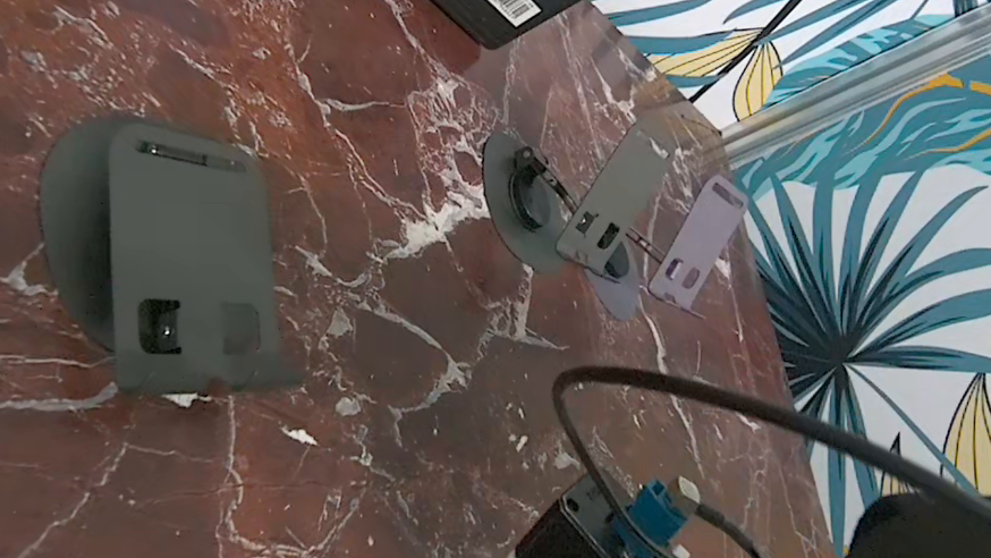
the dark grey phone stand at pixel (149, 194) - width: 6.9 cm
the dark grey phone stand at pixel (149, 194) camera range: 24.0 cm
